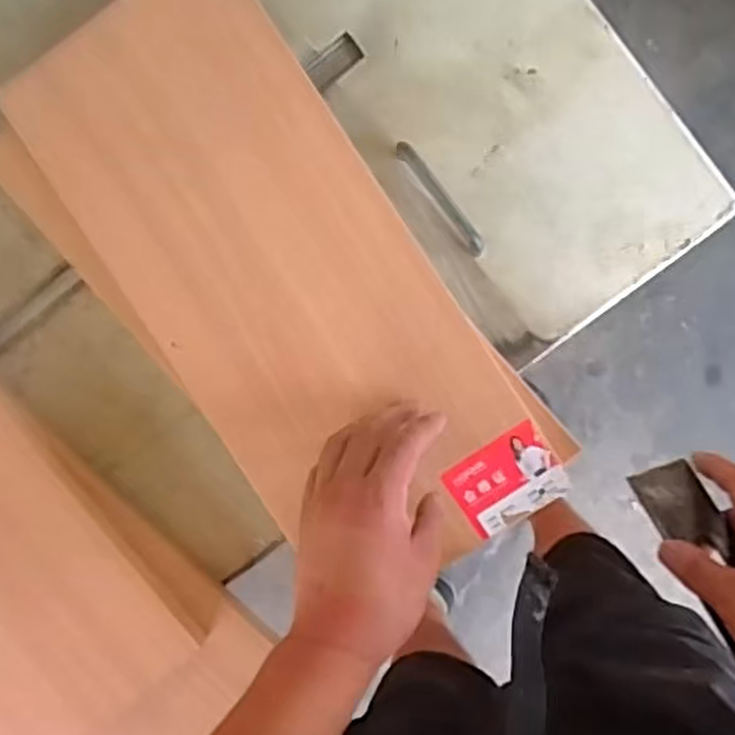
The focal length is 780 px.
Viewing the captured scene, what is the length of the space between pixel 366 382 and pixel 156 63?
0.259 meters

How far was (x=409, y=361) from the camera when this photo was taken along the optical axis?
53.7 cm

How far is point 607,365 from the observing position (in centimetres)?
123.3

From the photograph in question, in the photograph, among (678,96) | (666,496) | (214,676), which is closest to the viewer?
(666,496)

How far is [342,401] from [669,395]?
2.732 feet

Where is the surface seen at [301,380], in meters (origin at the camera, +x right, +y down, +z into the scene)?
(-0.046, 0.009, 0.544)

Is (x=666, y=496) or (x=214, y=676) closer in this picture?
(x=666, y=496)

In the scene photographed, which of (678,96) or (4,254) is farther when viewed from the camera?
(678,96)

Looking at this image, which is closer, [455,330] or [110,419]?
[455,330]

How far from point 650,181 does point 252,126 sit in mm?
275

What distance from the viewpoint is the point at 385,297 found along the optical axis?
0.532m

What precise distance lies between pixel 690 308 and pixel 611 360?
14.1 cm

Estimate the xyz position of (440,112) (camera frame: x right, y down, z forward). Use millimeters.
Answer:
(51, -180, 550)

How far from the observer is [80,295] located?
1.905ft

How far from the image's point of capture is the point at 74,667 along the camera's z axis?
0.574m

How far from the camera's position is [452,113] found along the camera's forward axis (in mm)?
549

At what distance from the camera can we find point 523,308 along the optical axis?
559mm

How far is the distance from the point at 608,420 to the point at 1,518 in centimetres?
91.7

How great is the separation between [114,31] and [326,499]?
13.53 inches

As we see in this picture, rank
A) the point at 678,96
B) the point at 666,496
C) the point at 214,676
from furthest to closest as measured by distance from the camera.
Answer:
1. the point at 678,96
2. the point at 214,676
3. the point at 666,496

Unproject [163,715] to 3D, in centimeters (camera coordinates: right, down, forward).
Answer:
(-14.8, 25.3, 57.2)

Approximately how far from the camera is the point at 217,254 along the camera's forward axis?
0.535 m

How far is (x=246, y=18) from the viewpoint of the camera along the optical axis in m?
0.521
